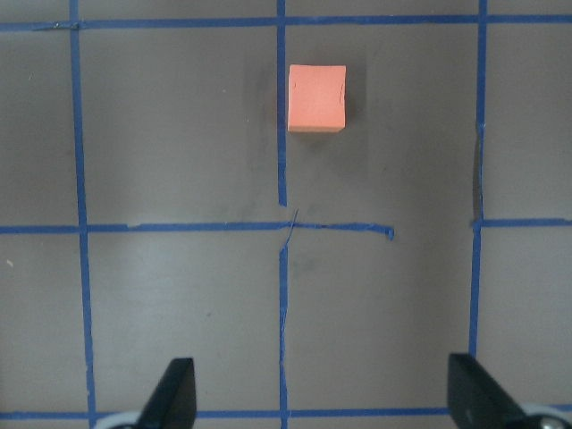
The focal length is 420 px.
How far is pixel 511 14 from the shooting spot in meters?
0.479

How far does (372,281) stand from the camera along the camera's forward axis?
50.9 cm

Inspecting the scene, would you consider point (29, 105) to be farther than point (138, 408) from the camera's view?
No

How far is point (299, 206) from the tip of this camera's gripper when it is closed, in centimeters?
34.7

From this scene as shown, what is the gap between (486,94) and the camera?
0.487m

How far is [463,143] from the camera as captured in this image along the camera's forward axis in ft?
1.618

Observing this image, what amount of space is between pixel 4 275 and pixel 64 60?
271 millimetres

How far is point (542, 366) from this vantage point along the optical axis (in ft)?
1.705

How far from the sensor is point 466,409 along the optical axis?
5.15 inches

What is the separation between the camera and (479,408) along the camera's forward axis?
0.122m

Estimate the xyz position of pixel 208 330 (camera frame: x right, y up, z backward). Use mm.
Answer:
(-97, -142, -515)

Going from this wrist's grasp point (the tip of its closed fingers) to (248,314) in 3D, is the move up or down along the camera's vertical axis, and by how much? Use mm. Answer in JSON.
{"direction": "down", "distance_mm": 64}

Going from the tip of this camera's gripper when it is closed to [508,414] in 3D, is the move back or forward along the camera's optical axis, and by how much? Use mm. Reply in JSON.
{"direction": "back", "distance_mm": 51}

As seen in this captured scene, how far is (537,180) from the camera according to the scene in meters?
0.497

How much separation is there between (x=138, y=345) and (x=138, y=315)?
38 mm

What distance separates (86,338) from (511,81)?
0.601m

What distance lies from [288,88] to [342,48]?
0.078 m

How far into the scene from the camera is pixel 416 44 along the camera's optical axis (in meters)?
0.482

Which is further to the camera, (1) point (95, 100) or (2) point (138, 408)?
(2) point (138, 408)

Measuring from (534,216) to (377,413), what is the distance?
312 millimetres

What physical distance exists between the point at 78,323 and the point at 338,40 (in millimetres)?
466

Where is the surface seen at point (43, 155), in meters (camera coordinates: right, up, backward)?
(-0.291, 0.073, -0.494)

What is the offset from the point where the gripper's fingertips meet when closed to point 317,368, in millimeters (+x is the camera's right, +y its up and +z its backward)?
(26, -134, -359)

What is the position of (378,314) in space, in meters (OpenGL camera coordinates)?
(0.113, -0.121, -0.513)
